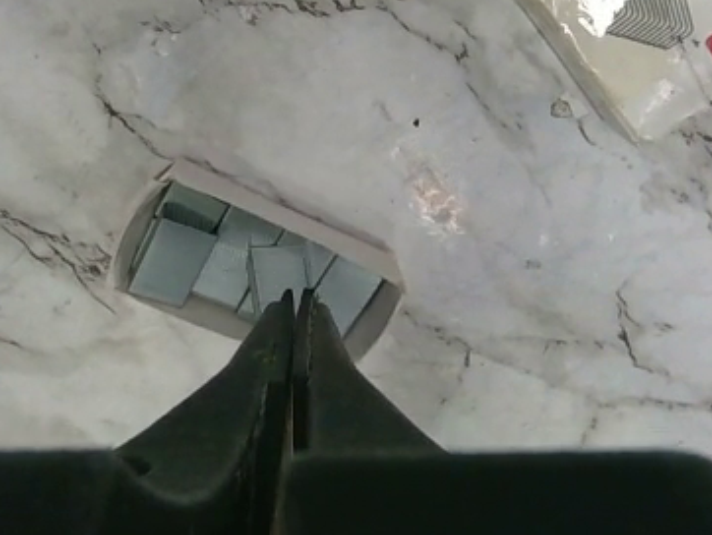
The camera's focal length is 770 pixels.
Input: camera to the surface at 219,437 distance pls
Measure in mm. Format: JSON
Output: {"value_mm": 84}
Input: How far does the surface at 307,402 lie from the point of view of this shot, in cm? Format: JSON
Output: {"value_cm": 9}
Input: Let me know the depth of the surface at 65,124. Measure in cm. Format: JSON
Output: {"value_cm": 16}
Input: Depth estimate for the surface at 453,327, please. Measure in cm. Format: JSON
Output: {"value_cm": 19}
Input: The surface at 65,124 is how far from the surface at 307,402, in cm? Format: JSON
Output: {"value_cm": 9}
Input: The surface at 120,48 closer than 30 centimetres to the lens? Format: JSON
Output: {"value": true}
